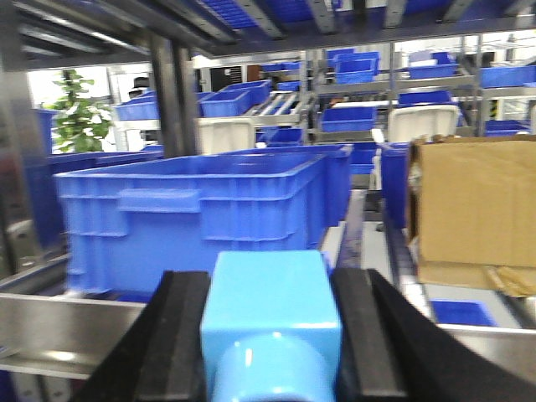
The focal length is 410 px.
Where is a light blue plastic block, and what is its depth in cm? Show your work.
Pixel: (270, 326)
Endpoints: (201, 326), (341, 326)
Size in pixels = 341 - 201 = 140 px
Real size ≈ 2.9 cm
Depth = focal length * real size / size in pixels = 410 * 2.9 / 140 = 8.5 cm
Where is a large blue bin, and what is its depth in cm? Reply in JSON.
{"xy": [144, 219], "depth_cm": 51.2}
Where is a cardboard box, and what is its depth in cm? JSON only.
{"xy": [471, 203], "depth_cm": 48.8}
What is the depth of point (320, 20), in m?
0.94
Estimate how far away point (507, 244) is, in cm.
48.0
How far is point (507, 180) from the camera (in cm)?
47.3
